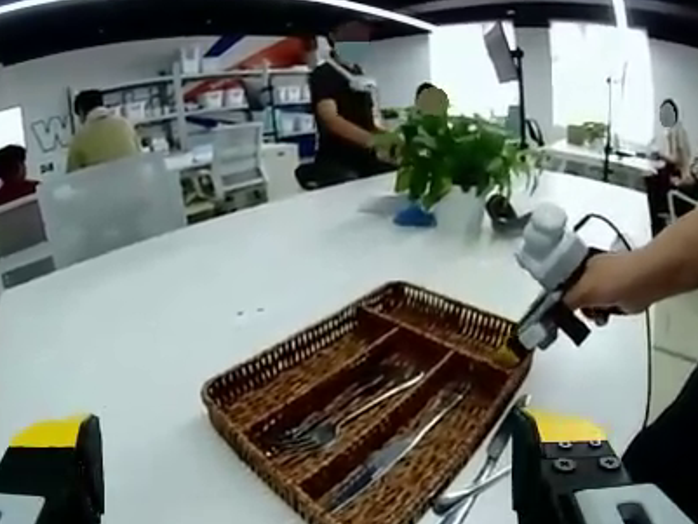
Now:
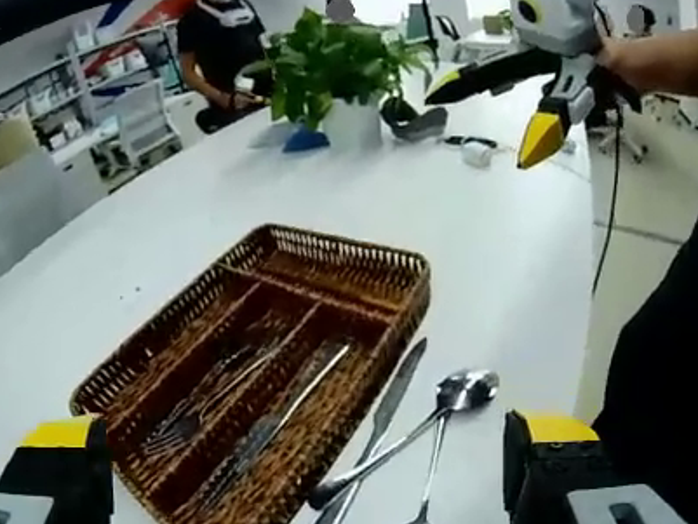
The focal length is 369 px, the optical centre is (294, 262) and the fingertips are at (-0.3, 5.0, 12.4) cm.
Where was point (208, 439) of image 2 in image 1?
[353, 447]
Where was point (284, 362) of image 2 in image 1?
[417, 395]
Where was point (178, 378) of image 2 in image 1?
[317, 393]
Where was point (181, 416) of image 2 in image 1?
[316, 426]
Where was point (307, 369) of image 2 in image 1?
[434, 404]
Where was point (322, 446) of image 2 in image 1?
[446, 465]
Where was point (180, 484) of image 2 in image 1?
[317, 482]
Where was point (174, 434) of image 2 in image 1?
[308, 439]
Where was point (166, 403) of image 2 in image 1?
[300, 412]
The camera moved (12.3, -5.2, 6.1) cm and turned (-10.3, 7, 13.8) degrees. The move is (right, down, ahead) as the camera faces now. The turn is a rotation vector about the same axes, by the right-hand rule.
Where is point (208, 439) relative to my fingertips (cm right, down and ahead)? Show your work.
Match in image 1: (353, 447)
Lens distortion: too large to triangulate
Estimated depth: about 28.1 cm
Right of the camera: about -7.3 cm
Down from the camera: about 15.0 cm
From the fingertips = (right, down, depth) - fingertips = (-7.3, 15.0, 28.1) - (-0.3, 5.0, 12.4) = (-7.0, 10.0, 15.7) cm
Would closing now pinch that exact spot? no
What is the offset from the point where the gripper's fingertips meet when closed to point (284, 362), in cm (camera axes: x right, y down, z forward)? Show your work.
Match in image 1: (417, 395)
Lens distortion: too large to triangulate
Estimated depth: about 34.2 cm
Right of the camera: about -0.9 cm
Down from the camera: about 9.6 cm
From the fingertips = (right, down, depth) - fingertips = (-0.9, 9.6, 34.2) - (-0.3, 5.0, 12.4) = (-0.6, 4.6, 21.8) cm
Would closing now pinch that exact spot? no
